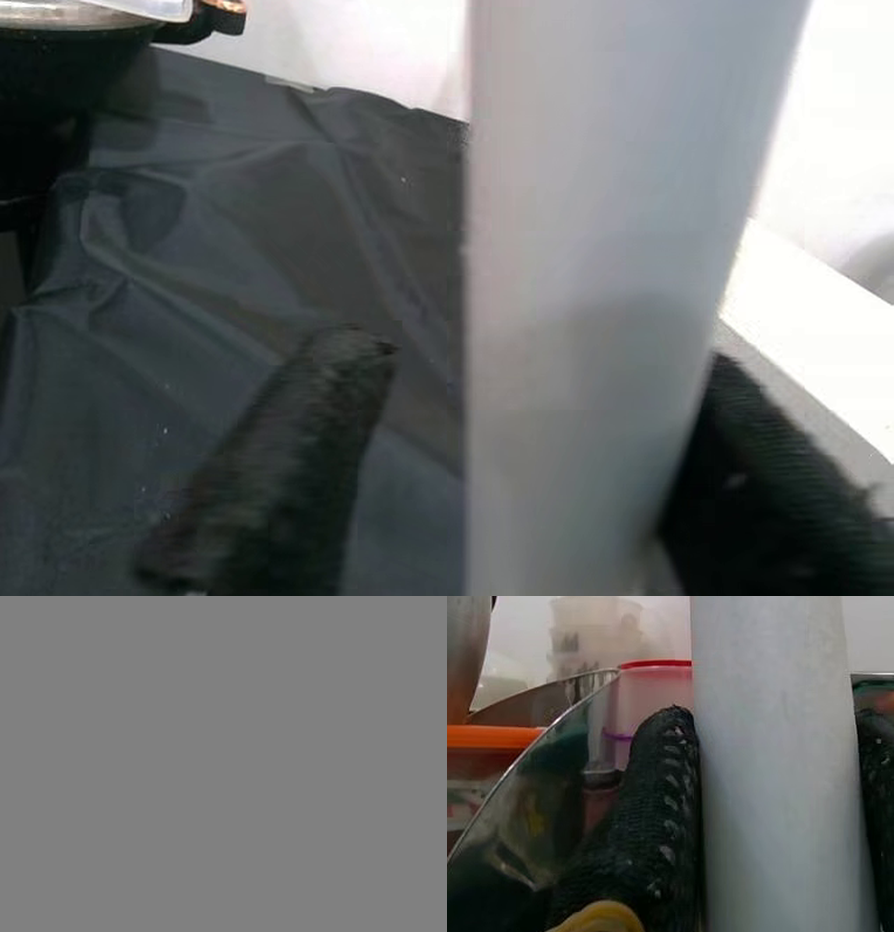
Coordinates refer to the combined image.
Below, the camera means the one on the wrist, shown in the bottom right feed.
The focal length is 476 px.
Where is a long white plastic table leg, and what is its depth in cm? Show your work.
Position in the image: (767, 658)
Endpoints: (695, 709), (851, 703)
Apparent size = sqrt((851 - 695)^2 + (709 - 703)^2) = 156 px
Actual size ≈ 2.8 cm
Distance from the camera = focal length * actual size / apparent size = 476 * 2.8 / 156 = 8.5 cm
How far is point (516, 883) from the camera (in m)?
0.432
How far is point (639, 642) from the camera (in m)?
0.969
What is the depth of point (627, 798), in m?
0.066
